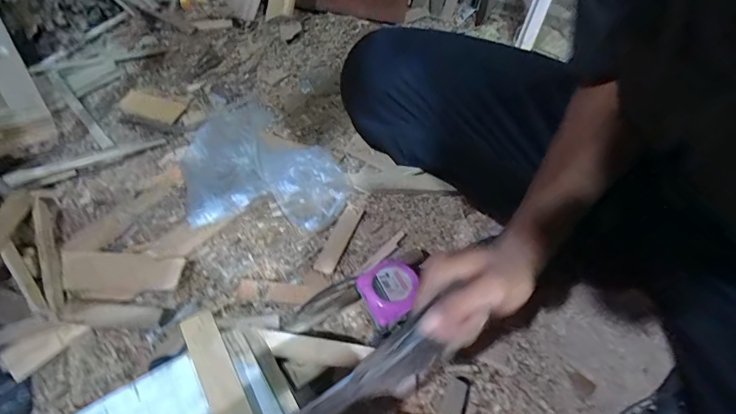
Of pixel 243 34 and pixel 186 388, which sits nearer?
pixel 186 388

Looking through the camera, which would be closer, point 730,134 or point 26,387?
point 730,134

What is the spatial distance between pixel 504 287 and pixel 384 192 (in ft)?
1.47

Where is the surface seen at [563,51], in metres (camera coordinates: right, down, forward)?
(0.477, -0.378, 1.031)

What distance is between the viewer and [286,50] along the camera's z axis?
104.1cm

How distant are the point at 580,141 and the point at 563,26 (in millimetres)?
847

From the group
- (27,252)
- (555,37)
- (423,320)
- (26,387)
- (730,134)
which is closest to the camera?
(730,134)

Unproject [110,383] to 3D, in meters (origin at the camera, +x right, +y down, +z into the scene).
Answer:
(-0.324, 0.223, 0.534)

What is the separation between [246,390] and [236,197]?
0.41 meters

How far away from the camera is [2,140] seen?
2.536 feet

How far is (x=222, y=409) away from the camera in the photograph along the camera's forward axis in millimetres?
331

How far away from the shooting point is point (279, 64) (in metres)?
1.01

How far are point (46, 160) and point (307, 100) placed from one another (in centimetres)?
54.0

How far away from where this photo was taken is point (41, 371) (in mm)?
532

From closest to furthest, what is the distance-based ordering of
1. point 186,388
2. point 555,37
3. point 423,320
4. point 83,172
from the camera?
point 423,320 → point 186,388 → point 83,172 → point 555,37

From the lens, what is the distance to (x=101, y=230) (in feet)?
2.22

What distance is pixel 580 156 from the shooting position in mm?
363

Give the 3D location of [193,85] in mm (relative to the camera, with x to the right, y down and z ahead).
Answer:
(-392, -272, 949)

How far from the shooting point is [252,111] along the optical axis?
90.6cm

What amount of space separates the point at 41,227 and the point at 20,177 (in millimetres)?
196

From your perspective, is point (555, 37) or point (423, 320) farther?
point (555, 37)

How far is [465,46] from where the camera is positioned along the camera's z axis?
0.47 metres

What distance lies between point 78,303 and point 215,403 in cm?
36.3
